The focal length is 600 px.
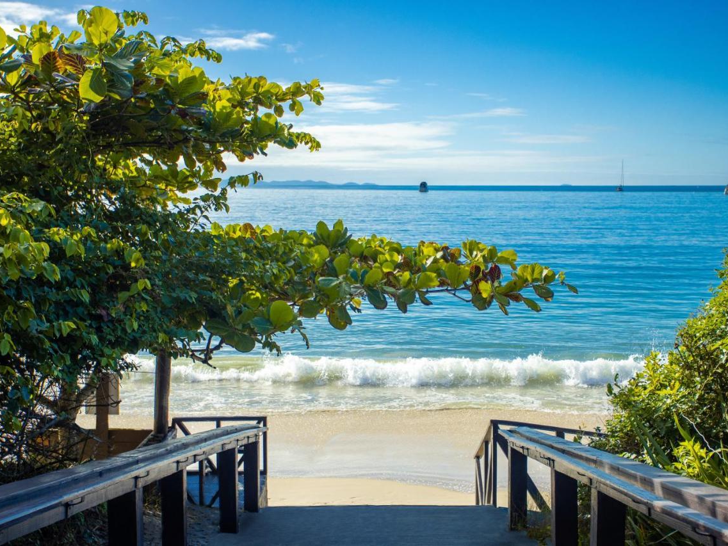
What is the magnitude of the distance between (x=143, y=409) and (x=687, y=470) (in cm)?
1313

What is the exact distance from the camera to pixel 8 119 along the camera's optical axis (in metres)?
2.94

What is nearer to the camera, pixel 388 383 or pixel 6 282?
pixel 6 282

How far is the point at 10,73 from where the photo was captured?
2645 mm

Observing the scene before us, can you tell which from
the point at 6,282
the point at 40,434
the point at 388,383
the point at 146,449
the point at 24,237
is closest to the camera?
the point at 24,237

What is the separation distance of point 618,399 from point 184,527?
4081 mm

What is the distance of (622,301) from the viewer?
92.8ft

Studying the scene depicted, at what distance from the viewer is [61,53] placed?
2.57 meters

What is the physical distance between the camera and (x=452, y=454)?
1142 cm

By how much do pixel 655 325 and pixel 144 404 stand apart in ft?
63.4

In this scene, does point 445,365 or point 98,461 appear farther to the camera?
point 445,365

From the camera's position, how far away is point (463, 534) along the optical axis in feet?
14.8

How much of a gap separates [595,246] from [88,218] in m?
49.5

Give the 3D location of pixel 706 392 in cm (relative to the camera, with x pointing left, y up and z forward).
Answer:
(-272, -95, 475)

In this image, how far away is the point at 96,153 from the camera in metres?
3.28

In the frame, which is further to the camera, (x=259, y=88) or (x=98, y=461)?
(x=259, y=88)

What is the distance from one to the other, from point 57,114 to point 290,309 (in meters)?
1.48

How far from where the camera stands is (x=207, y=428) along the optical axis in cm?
1318

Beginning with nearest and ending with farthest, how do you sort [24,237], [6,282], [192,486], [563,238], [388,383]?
[24,237], [6,282], [192,486], [388,383], [563,238]

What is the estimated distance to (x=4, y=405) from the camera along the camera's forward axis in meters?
2.51

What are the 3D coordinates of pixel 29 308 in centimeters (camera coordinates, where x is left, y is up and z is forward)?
(125, -13, 225)

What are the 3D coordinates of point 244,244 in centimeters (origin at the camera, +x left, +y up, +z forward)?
(73, 17, 369)

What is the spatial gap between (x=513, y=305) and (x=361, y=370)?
9.91 m
